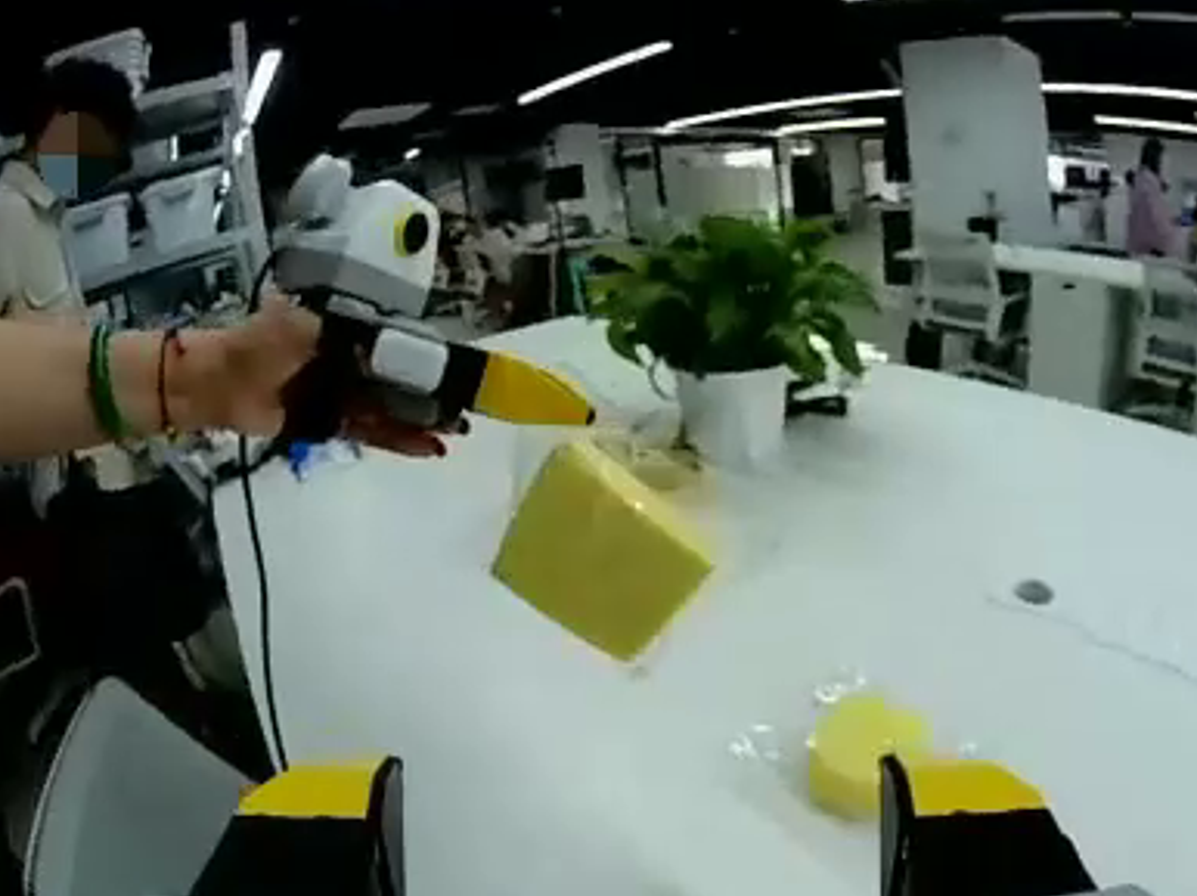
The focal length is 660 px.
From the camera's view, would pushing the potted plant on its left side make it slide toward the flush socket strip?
yes

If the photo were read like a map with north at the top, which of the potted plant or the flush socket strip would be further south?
the flush socket strip

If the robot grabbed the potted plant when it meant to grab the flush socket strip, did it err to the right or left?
left

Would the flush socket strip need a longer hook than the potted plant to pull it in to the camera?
no

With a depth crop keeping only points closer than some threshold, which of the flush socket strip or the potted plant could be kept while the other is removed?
the flush socket strip

